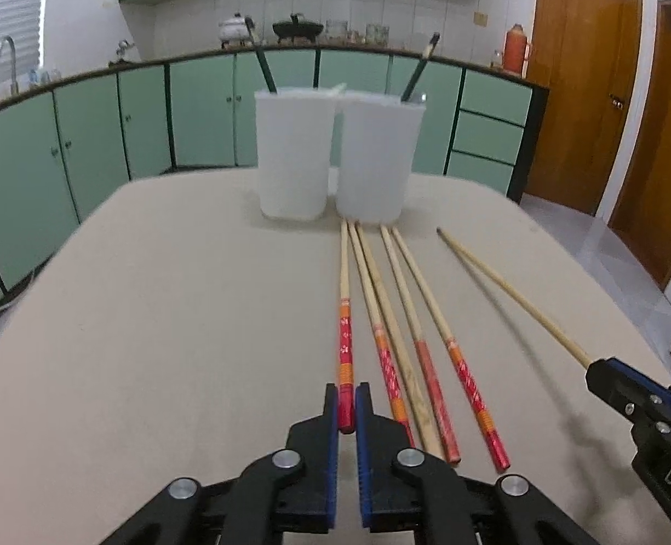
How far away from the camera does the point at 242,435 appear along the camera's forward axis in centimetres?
14.7

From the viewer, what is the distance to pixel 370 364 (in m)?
0.190

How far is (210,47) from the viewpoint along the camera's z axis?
78.18 inches

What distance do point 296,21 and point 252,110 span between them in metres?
0.599

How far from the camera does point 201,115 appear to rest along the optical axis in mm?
1785

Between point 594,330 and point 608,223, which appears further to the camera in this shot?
point 608,223

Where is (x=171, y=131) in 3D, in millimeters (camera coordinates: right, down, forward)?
(-1066, -940, 1865)

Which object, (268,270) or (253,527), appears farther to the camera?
(268,270)

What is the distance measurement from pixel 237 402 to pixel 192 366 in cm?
3.9

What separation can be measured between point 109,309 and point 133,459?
129mm

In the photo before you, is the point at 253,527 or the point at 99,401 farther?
the point at 99,401

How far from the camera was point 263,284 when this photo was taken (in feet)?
0.807

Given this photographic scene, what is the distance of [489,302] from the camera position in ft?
0.805

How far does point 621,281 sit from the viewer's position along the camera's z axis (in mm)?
1325

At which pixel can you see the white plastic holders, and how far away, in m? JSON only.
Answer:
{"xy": [294, 153], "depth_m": 0.292}

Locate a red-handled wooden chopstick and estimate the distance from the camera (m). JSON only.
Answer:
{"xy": [344, 317], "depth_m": 0.207}

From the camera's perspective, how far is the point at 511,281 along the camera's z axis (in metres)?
0.272

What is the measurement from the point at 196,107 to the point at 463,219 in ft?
6.446

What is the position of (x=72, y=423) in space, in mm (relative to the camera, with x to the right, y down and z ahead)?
(-153, 81, 133)
